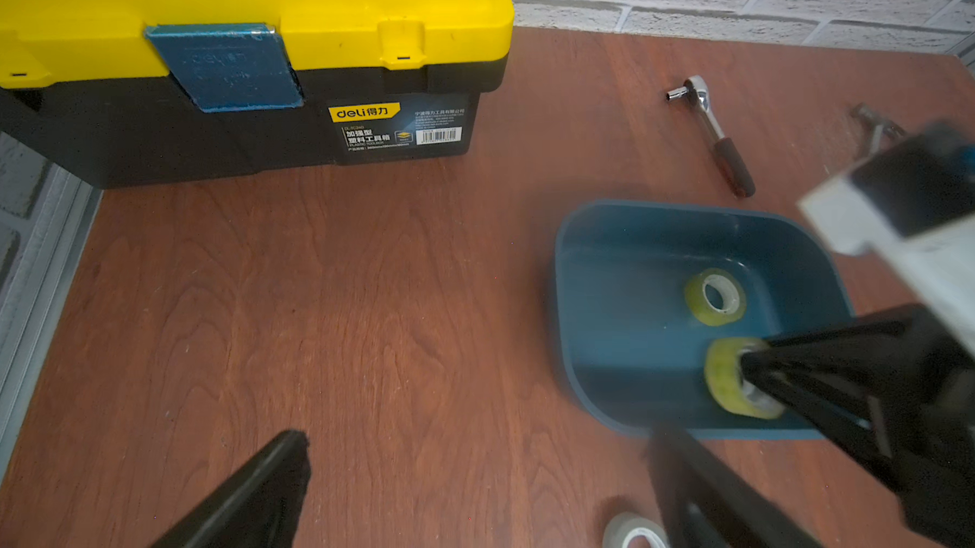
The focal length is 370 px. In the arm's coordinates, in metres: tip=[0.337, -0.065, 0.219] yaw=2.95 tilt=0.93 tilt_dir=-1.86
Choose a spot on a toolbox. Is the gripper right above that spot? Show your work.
Toolbox: pixel (209, 37)
Going straight down, the gripper lands at: (448, 426)
Gap right in the image ≈ -0.148 m
Gap up in the image ≈ 0.183 m
Image right, in the arm's axes = (cos(yaw), sin(yaw)) = (cos(2.95), sin(2.95)) = (-0.982, 0.190)
Image up, in the arm's axes = (-sin(yaw), cos(yaw)) = (-0.190, -0.982)
Move = gap right × image right + gap up × image up = -0.148 × (-0.982, 0.190) + 0.183 × (-0.190, -0.982) = (0.111, -0.208) m
Target = tip + move = (0.337, -0.065) + (0.111, -0.208) = (0.448, -0.273) m
Length of the move = √(0.111² + (-0.208)²) = 0.236 m
Lined up (within 0.02 m)? 0.236 ≥ 0.02, so no
